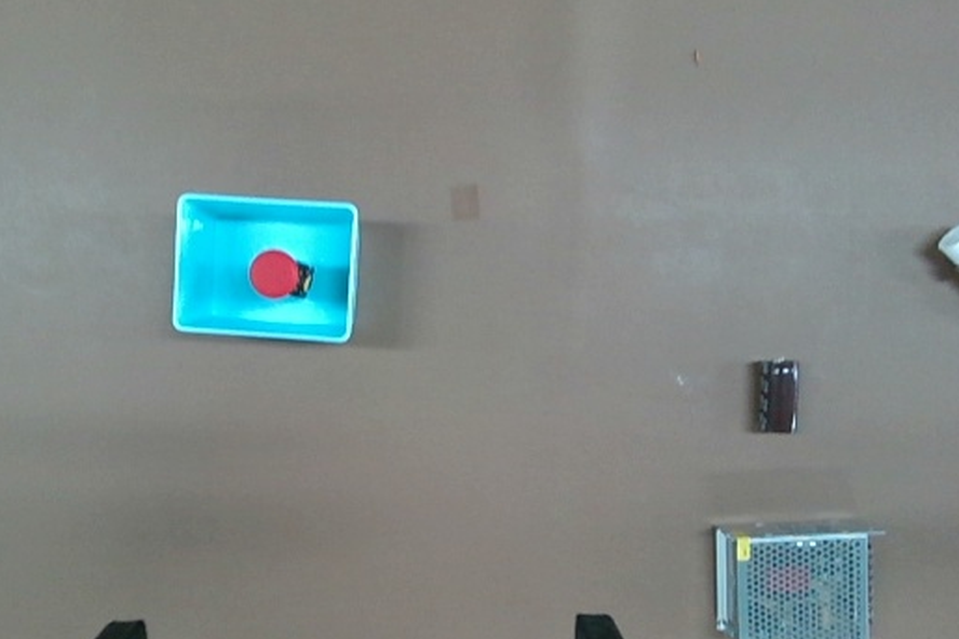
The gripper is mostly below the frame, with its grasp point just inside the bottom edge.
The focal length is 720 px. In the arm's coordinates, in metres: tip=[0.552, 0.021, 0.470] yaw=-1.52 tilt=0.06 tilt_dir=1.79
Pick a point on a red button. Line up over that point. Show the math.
Red button: at (270, 271)
Where the gripper would land: (433, 379)
Gap right in the image ~ -0.119 m
Gap up in the image ~ 0.095 m
Image right, in the arm's axes = (cos(yaw), sin(yaw)) = (cos(-1.52), sin(-1.52)) = (0.051, -0.999)
Image up, in the arm's axes = (-sin(yaw), cos(yaw)) = (0.999, 0.051)
Move = gap right * image right + gap up * image up = -0.119 * (0.051, -0.999) + 0.095 * (0.999, 0.051) = (0.089, 0.124) m
New position = tip + move = (0.552, 0.021) + (0.089, 0.124) = (0.641, 0.145) m
Length of the move = sqrt(0.089**2 + 0.124**2) = 0.153 m
Already lined up (within 0.02 m)? 0.153 >= 0.02, so no
